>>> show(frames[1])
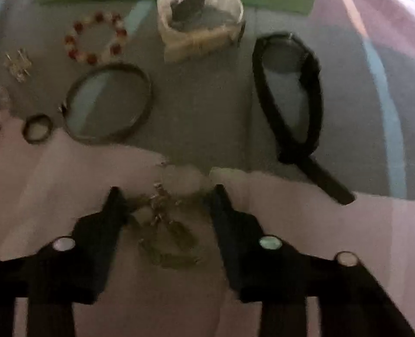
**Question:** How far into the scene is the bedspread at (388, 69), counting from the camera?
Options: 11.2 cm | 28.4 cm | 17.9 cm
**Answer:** 17.9 cm

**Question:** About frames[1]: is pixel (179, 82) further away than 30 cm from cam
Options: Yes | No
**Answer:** No

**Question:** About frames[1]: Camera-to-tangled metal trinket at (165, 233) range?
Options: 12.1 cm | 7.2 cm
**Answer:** 12.1 cm

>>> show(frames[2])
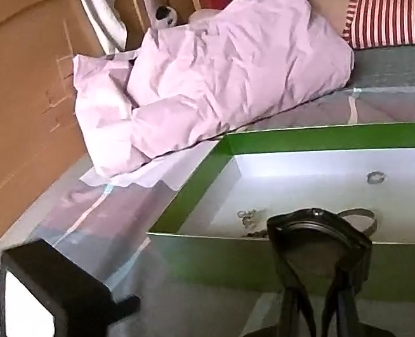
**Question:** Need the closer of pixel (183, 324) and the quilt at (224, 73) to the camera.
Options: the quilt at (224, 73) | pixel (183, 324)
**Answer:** pixel (183, 324)

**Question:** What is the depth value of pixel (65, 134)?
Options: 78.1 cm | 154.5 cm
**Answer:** 78.1 cm

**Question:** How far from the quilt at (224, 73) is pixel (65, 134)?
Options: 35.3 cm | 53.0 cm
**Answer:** 35.3 cm

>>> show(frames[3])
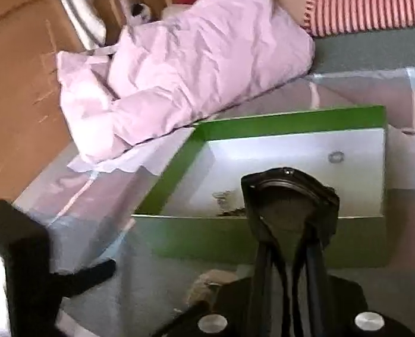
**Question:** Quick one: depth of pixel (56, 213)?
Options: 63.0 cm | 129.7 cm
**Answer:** 63.0 cm

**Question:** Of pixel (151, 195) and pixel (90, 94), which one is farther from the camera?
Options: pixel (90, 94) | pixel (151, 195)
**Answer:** pixel (90, 94)

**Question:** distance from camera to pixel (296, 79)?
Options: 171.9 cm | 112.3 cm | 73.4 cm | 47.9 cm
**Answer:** 73.4 cm

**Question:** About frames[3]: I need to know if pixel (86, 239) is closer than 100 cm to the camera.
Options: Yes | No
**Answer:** Yes

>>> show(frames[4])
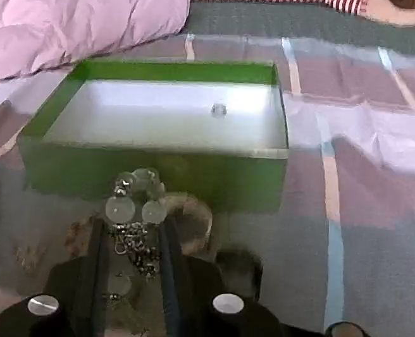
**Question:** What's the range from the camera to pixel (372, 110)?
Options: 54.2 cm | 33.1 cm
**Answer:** 54.2 cm

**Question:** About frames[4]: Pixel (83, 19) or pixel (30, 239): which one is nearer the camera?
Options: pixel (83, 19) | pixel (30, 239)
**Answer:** pixel (30, 239)

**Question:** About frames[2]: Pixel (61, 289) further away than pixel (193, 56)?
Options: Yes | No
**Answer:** No

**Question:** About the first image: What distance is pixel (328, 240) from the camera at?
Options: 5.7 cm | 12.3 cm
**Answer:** 12.3 cm

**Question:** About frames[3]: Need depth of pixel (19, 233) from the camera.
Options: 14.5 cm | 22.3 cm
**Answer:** 14.5 cm

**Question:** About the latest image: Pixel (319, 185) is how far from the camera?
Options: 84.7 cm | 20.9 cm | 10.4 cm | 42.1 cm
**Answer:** 42.1 cm

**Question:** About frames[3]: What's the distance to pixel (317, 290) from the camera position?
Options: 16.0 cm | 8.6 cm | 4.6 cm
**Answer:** 8.6 cm

